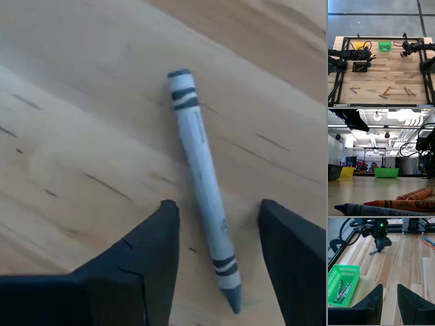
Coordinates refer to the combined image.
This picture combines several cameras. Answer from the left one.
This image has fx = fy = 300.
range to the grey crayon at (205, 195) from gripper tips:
0.4in.
